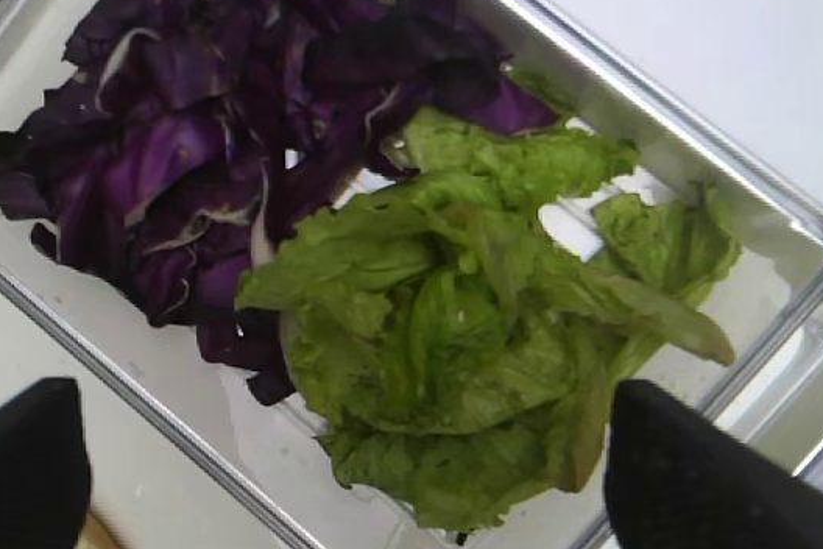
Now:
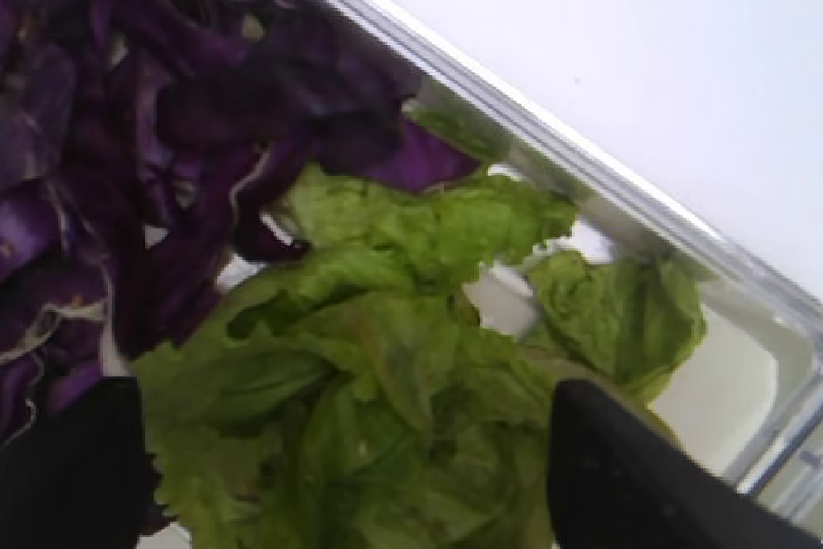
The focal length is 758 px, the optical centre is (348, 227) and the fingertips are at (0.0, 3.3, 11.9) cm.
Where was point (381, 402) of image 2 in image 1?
[480, 275]
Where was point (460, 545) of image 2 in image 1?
[530, 417]
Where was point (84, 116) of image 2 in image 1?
[254, 54]
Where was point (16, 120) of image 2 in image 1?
[206, 50]
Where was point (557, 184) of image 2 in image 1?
[625, 130]
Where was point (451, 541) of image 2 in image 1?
[524, 409]
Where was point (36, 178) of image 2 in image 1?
[217, 95]
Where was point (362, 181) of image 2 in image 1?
[464, 124]
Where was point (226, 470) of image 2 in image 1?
[344, 342]
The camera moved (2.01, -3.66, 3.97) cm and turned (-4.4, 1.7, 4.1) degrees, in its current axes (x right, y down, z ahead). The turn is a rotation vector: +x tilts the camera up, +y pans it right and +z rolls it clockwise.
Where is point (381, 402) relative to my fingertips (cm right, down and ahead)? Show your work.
Match in image 1: (480, 275)
Lens distortion: small
Without the rotation = (480, 275) rotated by (4.4, -1.7, -4.1) degrees = (458, 208)
Shift in y = 208 - 402 = -194 px
Pixels from centre = 208 - 227 = -19 px
Depth = (focal length * move down - pixels from centre * move ahead) / shift = (758 * (-3.66) - (-19) * 3.97) / (-194) = (-2774.28 - (-75.43)) / (-194) = -2698.85 / (-194) = 13.9 cm
Right of the camera = (x - centre x) * depth / focal length = (381 - 348) * 13.9 / 758 = 0.6 cm
Down from the camera = (y - centre y) * depth / focal length = (402 - 227) * 13.9 / 758 = 3.2 cm
From the fingertips = (right, down, depth) - fingertips = (0.6, 3.2, 13.9) - (0.0, 3.3, 11.9) = (0.6, -0.1, 2.0) cm
If I closed now, would that point be between the fingertips? no
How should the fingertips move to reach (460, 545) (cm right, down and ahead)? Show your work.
Match in image 1: (530, 417)
Lens distortion: small
Without the rotation = (530, 417) rotated by (4.4, -1.7, -4.1) degrees = (515, 343)
Shift in y = 343 - 545 = -202 px
Pixels from centre = 343 - 227 = 116 px
Depth = (focal length * move down - pixels from centre * move ahead) / shift = (758 * (-3.66) - 116 * 3.97) / (-202) = (-2774.28 - 460.52) / (-202) = -3234.8 / (-202) = 16.0 cm
Right of the camera = (x - centre x) * depth / focal length = (460 - 348) * 16.0 / 758 = 2.4 cm
Down from the camera = (y - centre y) * depth / focal length = (545 - 227) * 16.0 / 758 = 6.7 cm
From the fingertips = (right, down, depth) - fingertips = (2.4, 6.7, 16.0) - (0.0, 3.3, 11.9) = (2.4, 3.4, 4.1) cm
If I closed now, would that point be between the fingertips? no
